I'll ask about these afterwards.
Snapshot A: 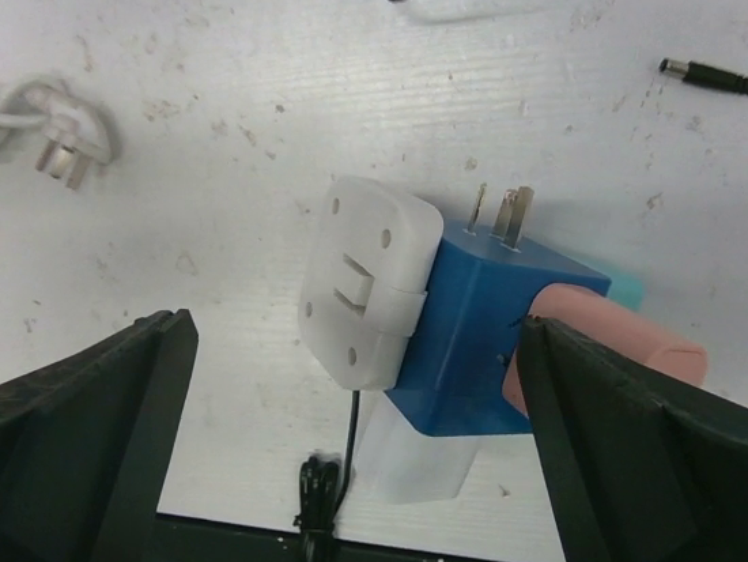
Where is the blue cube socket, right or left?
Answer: right
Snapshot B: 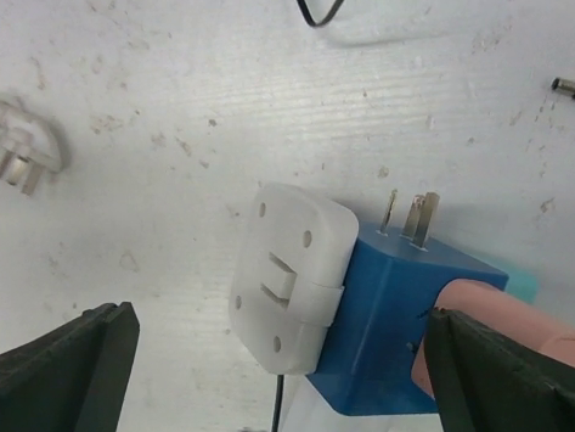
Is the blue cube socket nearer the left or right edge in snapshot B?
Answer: right
